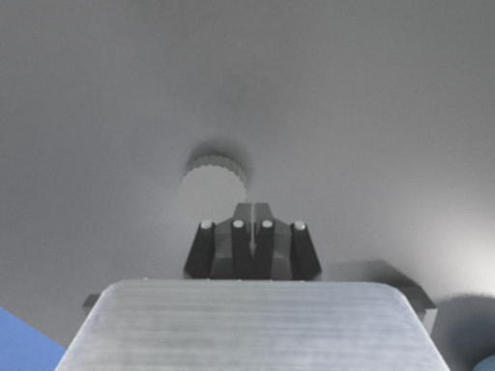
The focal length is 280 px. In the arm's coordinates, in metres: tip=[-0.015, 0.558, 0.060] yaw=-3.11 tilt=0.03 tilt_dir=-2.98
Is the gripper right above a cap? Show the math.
Cap: pixel (212, 188)
Spot straight below the gripper: (250, 157)
Error right in the picture ≈ -0.031 m
Error up in the picture ≈ -0.018 m
Picture right, in the arm's axes = (cos(yaw), sin(yaw)) = (cos(-3.11), sin(-3.11)) = (-1.000, -0.032)
Picture up, in the arm's axes = (-sin(yaw), cos(yaw)) = (0.032, -1.000)
Move = error right × picture right + error up × picture up = -0.031 × (-1.000, -0.032) + (-0.018) × (0.032, -1.000) = (0.030, 0.019) m
Goal = tip + move = (-0.015, 0.558) + (0.030, 0.019) = (0.015, 0.577) m
Distance to move = √(0.030² + 0.019²) = 0.036 m
Lined up (within 0.02 m)? 0.036 ≥ 0.02, so no
